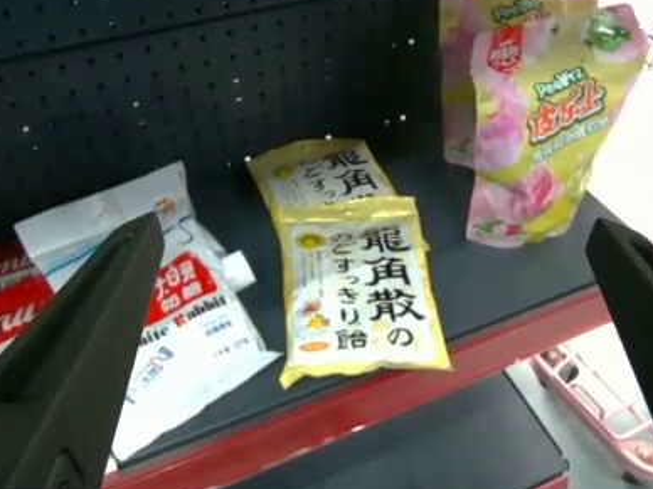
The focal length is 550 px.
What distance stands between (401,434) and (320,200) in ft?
1.431

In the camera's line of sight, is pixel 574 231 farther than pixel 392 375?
Yes

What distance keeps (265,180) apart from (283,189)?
2.7 centimetres

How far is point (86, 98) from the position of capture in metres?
0.507

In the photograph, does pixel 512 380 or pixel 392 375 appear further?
pixel 512 380

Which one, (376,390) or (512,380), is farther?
(512,380)

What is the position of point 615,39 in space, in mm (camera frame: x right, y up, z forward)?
(242, 172, 460)

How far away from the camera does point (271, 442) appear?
0.421m

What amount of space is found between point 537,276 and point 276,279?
24.0cm

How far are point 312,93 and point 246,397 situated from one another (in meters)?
0.334

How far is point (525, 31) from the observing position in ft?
1.434

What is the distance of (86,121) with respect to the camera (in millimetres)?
520

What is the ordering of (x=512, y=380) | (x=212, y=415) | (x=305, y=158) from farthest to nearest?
1. (x=512, y=380)
2. (x=305, y=158)
3. (x=212, y=415)

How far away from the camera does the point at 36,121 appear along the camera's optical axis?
50.1 centimetres

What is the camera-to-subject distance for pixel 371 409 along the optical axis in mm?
442

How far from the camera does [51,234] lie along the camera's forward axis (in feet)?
1.509

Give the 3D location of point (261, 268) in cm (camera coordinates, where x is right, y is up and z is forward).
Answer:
(-5.9, -2.2, 50.5)

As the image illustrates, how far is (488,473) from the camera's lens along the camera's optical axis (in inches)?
30.47

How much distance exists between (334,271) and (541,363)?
1.817 feet

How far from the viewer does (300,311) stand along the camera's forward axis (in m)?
0.446

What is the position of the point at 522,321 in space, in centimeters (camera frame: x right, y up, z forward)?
(17.2, -6.9, 48.0)

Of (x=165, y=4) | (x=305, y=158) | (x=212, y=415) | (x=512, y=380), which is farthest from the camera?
(x=512, y=380)

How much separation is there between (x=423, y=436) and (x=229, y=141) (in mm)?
515
